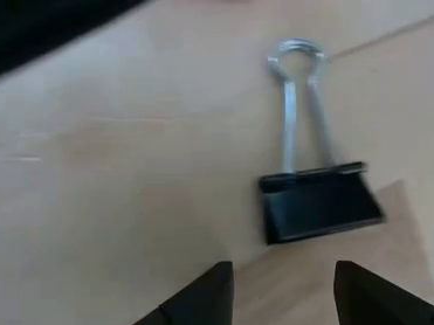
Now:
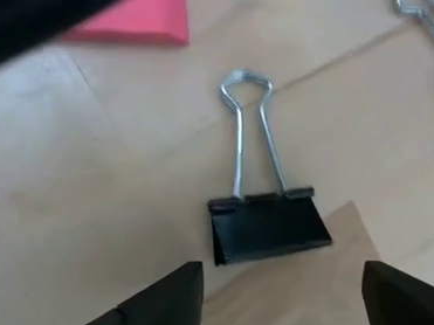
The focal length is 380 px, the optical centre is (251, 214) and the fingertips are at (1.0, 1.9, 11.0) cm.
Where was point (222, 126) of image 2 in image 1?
[271, 96]
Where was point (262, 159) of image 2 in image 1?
[312, 132]
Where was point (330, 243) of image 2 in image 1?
[377, 221]
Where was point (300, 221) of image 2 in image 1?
[350, 198]
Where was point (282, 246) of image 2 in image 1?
[331, 225]
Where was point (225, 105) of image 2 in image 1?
[272, 75]
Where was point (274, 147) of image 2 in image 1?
[324, 121]
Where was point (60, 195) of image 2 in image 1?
[106, 146]
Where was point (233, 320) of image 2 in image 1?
[271, 288]
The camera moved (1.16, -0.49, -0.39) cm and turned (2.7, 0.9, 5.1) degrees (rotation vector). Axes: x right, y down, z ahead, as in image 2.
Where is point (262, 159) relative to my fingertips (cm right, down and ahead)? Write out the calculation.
Same point in image 1: (312, 132)
Lens distortion: small
Without the rotation = (312, 132) rotated by (-2.7, -0.9, -5.1) degrees = (299, 146)
Shift in x = 299 − 262 = 37 px
Pixels from centre = 299 − 251 = 48 px
Depth = (focal length × move right − pixels from centre × move ahead) / shift = (380 × 1.16 − 48 × (-0.39)) / 37 = (440.8 − (-18.72)) / 37 = 459.52 / 37 = 12.4 cm
Right of the camera = (x − centre x) × depth / focal length = (262 − 251) × 12.4 / 380 = 0.4 cm
Down from the camera = (y − centre y) × depth / focal length = (159 − 214) × 12.4 / 380 = -1.8 cm
Offset = (right, down, depth) − fingertips = (0.4, -1.8, 12.4) − (1.0, 1.9, 11.0) = (-0.6, -3.7, 1.4) cm
Between the fingers? no
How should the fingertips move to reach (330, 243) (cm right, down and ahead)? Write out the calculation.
Same point in image 1: (377, 221)
Lens distortion: small
Without the rotation = (377, 221) rotated by (-2.7, -0.9, -5.1) degrees = (371, 228)
Shift in x = 371 − 330 = 41 px
Pixels from centre = 371 − 251 = 120 px
Depth = (focal length × move right − pixels from centre × move ahead) / shift = (380 × 1.16 − 120 × (-0.39)) / 41 = (440.8 − (-46.8)) / 41 = 487.6 / 41 = 11.9 cm
Right of the camera = (x − centre x) × depth / focal length = (330 − 251) × 11.9 / 380 = 2.5 cm
Down from the camera = (y − centre y) × depth / focal length = (243 − 214) × 11.9 / 380 = 0.9 cm
Offset = (right, down, depth) − fingertips = (2.5, 0.9, 11.9) − (1.0, 1.9, 11.0) = (1.5, -1.0, 0.9) cm
Between the fingers? maybe
